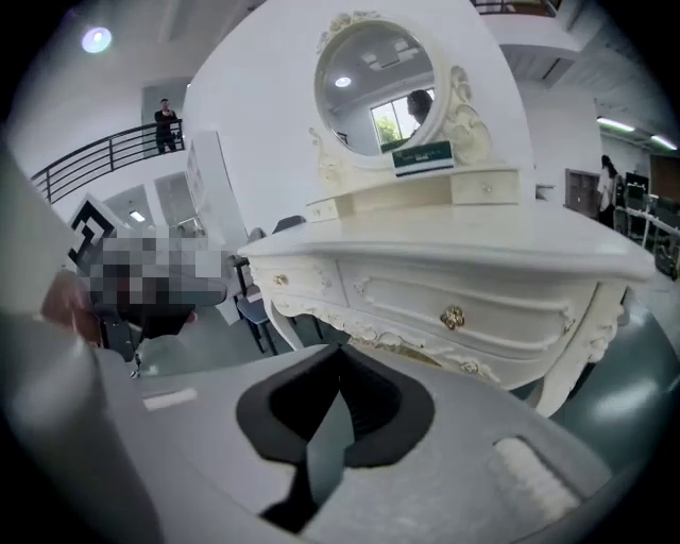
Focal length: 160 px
The camera sees the spot at (396, 342) at a depth of 0.282 m.
The camera sees the spot at (472, 363) at a depth of 0.182 m.
The camera sees the spot at (271, 201) at a depth of 0.987 m.
The camera sees the spot at (245, 340) at a depth of 1.157 m.
